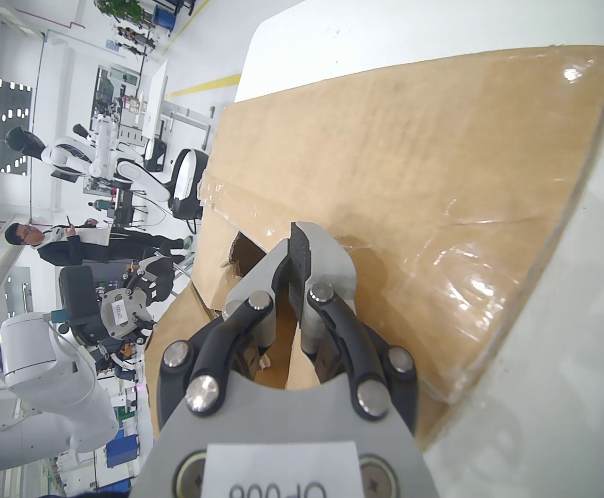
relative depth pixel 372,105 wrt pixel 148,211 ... -3.9 metres
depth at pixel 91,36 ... 4.2 metres
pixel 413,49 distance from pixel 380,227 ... 0.3 metres
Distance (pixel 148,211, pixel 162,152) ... 1.1 metres
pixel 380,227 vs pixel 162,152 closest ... pixel 380,227
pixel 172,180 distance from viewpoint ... 2.1 metres
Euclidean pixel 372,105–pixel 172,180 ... 2.4 metres
